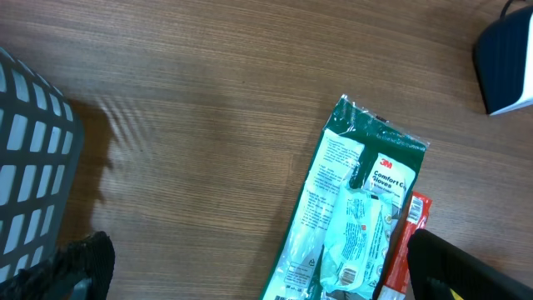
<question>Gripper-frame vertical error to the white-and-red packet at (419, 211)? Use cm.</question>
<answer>14.5 cm down</answer>
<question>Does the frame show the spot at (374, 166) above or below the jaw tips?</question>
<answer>above</answer>
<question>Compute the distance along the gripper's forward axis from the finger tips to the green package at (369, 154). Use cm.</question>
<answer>22.0 cm</answer>
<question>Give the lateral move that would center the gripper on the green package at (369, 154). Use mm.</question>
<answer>123 mm to the right</answer>
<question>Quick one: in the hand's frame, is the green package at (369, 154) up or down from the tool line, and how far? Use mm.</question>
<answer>75 mm down</answer>
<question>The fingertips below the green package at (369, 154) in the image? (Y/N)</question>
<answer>Y</answer>
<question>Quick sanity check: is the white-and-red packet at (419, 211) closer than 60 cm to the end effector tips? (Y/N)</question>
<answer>Y</answer>
